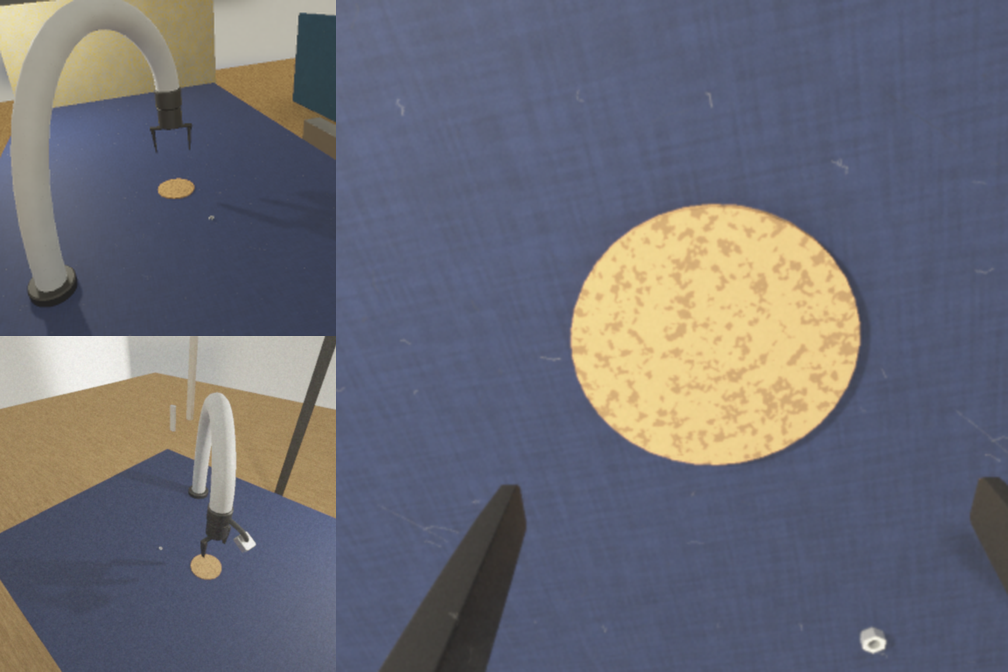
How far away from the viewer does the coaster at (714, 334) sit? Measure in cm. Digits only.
20.7

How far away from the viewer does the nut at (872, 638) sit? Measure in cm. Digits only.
27.1

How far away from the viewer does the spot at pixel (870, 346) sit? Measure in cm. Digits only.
21.2

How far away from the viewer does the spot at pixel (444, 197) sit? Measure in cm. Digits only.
19.3

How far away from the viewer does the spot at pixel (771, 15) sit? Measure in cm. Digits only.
16.8

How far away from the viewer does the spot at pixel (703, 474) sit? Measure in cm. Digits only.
23.9

